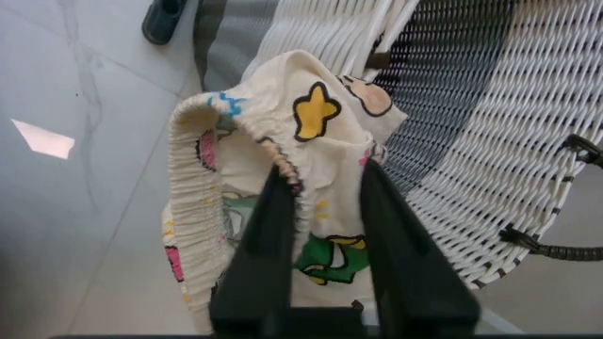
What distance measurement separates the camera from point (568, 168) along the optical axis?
32.6cm

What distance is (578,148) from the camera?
329 mm

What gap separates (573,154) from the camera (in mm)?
329
